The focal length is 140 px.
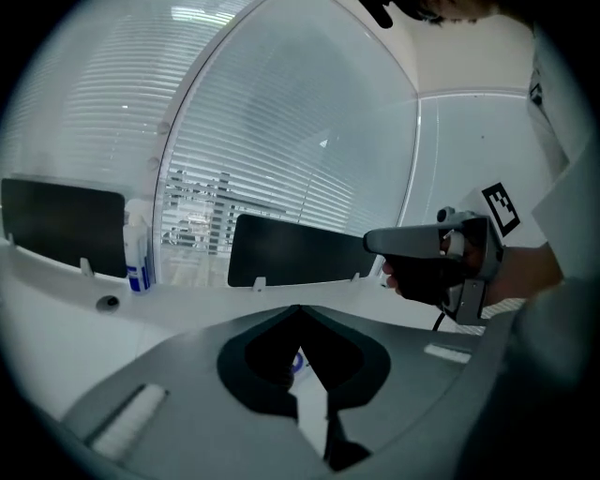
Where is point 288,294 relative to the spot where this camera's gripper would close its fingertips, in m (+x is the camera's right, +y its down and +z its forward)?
(-0.049, 0.143, 0.361)

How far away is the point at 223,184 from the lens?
1.120 ft

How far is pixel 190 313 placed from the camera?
0.878 feet

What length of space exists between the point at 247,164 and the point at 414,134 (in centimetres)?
120.5

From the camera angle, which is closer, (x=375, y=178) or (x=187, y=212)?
(x=187, y=212)

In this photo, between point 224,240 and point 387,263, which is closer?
point 387,263

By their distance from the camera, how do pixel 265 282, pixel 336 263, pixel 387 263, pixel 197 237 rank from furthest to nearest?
pixel 336 263 > pixel 265 282 > pixel 197 237 > pixel 387 263

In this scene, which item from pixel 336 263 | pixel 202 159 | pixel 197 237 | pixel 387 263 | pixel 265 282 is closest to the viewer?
pixel 387 263

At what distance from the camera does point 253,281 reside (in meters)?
0.43

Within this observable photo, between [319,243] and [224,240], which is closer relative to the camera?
[224,240]

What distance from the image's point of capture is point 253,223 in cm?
37.9

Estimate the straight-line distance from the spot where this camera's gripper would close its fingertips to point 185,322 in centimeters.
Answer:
32.7

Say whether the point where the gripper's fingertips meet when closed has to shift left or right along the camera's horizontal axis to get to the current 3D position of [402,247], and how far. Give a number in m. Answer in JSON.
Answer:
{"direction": "right", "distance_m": 0.086}

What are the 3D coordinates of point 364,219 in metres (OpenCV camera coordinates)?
(0.325, -0.095, 0.680)

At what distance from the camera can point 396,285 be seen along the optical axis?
15.0cm

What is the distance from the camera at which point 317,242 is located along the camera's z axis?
0.51m

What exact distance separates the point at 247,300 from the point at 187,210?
1.008 ft

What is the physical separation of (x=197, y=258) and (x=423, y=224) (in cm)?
120.3

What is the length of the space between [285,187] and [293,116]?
233mm

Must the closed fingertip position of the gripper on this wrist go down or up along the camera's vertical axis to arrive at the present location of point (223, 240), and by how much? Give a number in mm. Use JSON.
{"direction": "up", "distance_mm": 47}

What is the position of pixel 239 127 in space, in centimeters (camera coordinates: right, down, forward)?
(-16.4, -30.3, 30.8)

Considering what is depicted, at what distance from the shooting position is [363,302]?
1.776 ft

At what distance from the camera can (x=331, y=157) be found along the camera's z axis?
0.48 metres

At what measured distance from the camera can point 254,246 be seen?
0.40m

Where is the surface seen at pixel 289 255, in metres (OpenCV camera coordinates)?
(-0.037, 0.057, 0.468)

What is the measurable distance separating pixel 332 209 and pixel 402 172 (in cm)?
65.6

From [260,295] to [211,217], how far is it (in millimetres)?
280
